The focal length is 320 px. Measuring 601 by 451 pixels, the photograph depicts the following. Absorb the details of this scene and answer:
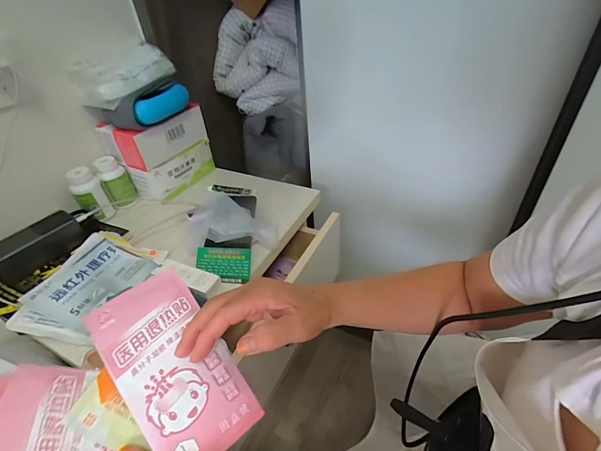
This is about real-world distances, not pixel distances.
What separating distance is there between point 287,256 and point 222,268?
0.261m

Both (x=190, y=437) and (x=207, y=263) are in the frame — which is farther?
(x=207, y=263)

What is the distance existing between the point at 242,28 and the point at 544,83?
60.8 centimetres

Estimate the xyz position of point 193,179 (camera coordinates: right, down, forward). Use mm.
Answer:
(-241, -103, 715)

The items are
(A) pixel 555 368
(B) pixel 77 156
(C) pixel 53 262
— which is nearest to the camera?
(A) pixel 555 368

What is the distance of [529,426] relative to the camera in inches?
9.15

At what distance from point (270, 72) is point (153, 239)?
0.476 meters

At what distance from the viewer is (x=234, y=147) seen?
988mm

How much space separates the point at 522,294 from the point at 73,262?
59.7cm

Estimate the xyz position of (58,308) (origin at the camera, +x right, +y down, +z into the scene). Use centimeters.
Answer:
(-33.6, 11.5, 44.2)

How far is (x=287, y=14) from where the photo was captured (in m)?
0.624

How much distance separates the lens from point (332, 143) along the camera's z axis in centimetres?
58.6

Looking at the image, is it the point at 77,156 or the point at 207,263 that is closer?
the point at 207,263

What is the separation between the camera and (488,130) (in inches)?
20.81

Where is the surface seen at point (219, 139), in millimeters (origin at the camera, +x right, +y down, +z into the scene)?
(-243, -258, 951)

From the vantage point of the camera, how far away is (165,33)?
2.151ft

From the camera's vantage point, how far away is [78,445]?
0.243 meters

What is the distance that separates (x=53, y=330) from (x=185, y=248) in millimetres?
204

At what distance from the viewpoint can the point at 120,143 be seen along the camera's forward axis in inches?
23.39

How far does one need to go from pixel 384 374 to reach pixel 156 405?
0.440 meters

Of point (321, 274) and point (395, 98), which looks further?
point (321, 274)

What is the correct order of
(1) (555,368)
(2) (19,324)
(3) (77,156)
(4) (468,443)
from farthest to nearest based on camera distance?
(3) (77,156), (2) (19,324), (4) (468,443), (1) (555,368)

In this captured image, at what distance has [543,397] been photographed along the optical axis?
224 millimetres
